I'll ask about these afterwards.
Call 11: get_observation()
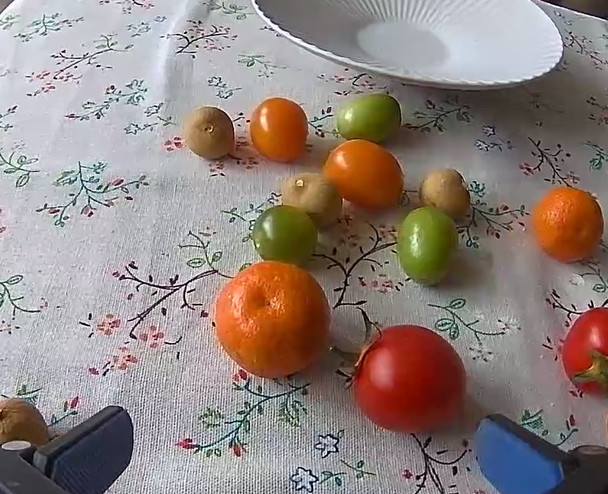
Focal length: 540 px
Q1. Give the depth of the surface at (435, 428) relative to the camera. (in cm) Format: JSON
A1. {"estimate_cm": 18.8}

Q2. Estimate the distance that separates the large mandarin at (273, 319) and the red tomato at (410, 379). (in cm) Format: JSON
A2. {"estimate_cm": 4.9}

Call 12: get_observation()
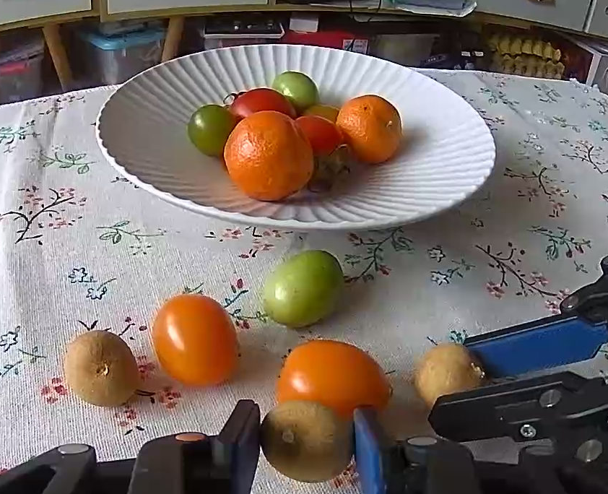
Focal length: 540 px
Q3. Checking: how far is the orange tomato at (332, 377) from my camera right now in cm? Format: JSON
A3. {"estimate_cm": 16.8}

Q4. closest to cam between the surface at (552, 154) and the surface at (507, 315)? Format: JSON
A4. {"estimate": "surface at (507, 315)"}

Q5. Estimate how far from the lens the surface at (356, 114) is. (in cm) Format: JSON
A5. {"estimate_cm": 27.2}

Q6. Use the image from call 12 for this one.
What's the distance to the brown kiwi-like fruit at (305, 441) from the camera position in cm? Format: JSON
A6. {"estimate_cm": 14.4}

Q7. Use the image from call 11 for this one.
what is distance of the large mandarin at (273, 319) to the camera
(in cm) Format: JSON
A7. {"estimate_cm": 17.6}

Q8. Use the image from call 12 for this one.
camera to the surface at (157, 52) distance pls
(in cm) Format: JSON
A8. {"estimate_cm": 114.2}

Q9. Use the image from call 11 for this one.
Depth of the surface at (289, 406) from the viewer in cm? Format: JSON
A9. {"estimate_cm": 19.0}

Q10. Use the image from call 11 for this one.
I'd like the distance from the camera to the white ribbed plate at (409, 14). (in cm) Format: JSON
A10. {"estimate_cm": 37.3}

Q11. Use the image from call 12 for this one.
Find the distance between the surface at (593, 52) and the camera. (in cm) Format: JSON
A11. {"estimate_cm": 147.2}

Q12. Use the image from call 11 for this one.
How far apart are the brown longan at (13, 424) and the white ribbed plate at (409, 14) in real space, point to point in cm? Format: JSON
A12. {"estimate_cm": 36.5}

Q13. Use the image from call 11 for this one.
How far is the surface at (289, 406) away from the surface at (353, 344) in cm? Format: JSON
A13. {"estimate_cm": 3.7}

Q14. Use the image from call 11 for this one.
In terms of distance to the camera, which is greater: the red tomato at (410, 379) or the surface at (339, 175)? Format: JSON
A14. {"estimate": "surface at (339, 175)"}

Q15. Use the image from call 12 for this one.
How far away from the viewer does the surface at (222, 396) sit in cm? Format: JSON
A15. {"estimate_cm": 18.4}

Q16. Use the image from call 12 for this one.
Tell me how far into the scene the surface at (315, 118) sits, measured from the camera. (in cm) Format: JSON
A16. {"estimate_cm": 27.2}

